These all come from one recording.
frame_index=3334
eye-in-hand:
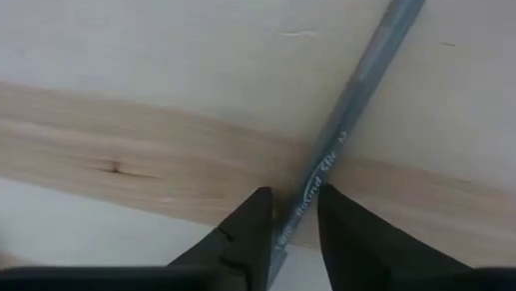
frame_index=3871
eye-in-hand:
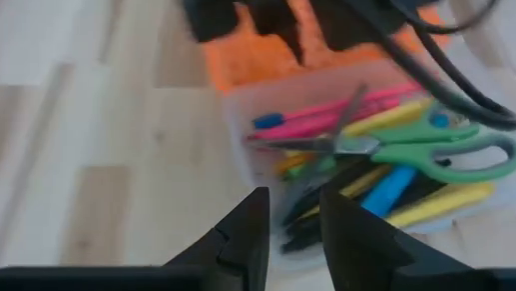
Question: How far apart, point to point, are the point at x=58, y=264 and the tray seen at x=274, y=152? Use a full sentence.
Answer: A straight line from the point at x=58, y=264 to the tray seen at x=274, y=152 would be 17.4 cm long.

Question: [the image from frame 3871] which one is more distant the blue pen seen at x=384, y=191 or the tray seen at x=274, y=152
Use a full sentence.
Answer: Of the pair the blue pen seen at x=384, y=191 and the tray seen at x=274, y=152, the one farther out is the tray.

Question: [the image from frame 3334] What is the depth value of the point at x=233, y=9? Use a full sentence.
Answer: The distance between the lens and the point at x=233, y=9 is 8.9 cm.

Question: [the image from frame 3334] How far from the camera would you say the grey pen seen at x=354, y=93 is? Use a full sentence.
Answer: Relative to the camera, the grey pen seen at x=354, y=93 sits at a depth of 8.9 cm.

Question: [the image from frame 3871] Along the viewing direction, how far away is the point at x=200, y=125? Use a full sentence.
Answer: Looking through the camera, the point at x=200, y=125 is about 28.2 cm away.

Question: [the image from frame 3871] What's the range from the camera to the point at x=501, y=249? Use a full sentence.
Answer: From where the picture was taken, the point at x=501, y=249 is about 23.9 cm away.

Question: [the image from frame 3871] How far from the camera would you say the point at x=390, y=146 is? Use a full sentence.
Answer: The point at x=390, y=146 has a depth from the camera of 24.7 cm.

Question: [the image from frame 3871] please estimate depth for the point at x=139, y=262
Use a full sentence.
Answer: Along the camera's viewing axis, the point at x=139, y=262 is 22.5 cm out.

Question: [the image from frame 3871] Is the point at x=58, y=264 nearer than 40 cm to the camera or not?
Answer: yes

